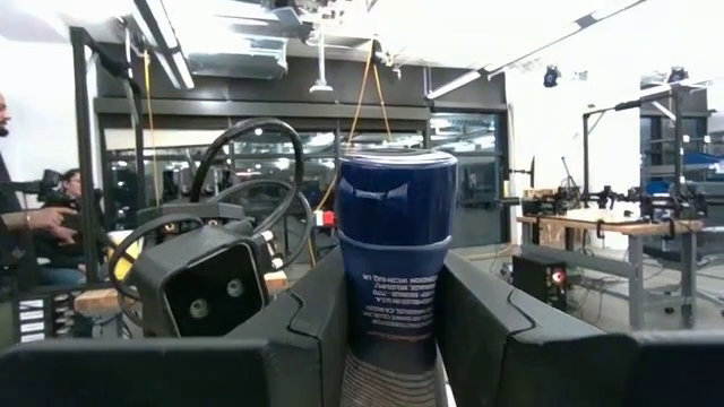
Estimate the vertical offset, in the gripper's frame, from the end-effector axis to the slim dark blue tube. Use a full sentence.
The TCP, moving up or down in the tool frame to center on the slim dark blue tube, needs to go 3.1 centimeters up.
